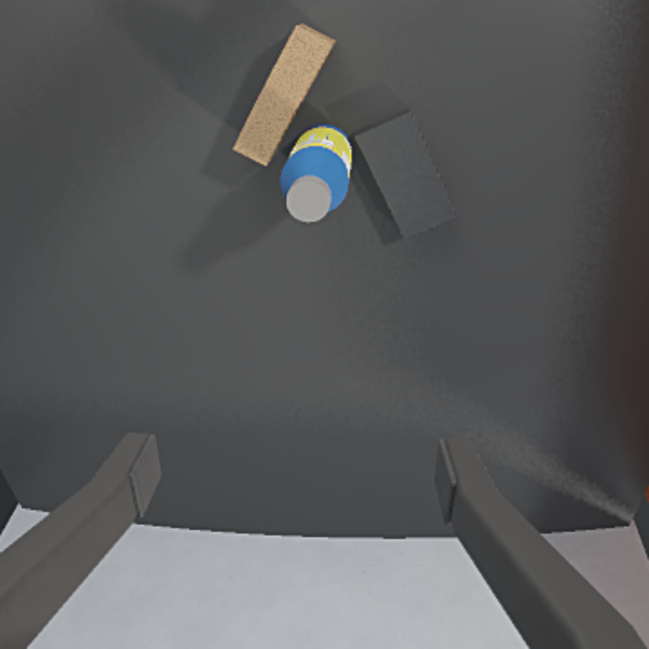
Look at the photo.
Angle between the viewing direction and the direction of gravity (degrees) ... 32
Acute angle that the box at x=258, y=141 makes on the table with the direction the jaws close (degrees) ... 61
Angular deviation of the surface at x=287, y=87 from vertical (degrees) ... 90
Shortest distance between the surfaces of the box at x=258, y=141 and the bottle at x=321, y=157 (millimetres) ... 13
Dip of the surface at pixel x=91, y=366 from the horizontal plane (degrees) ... 0
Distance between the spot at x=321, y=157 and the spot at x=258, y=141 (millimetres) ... 81
